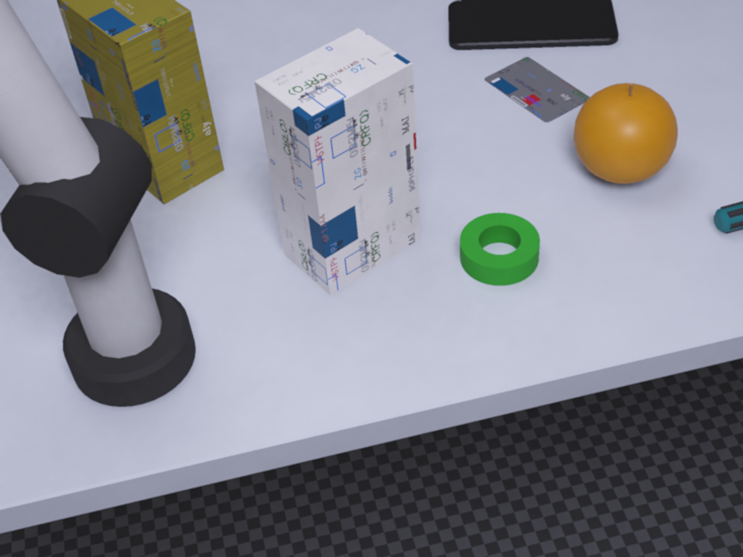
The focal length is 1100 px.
What is the depth value of point x=166, y=263?
Looks like 0.870 meters.

What is the depth value of the card located at x=537, y=89?
Looks like 0.993 meters.

What is the depth value of the box located at x=343, y=157?
Looks like 0.756 meters.

What is the depth value of the phone located at x=530, y=24?
Looks like 1.052 meters.

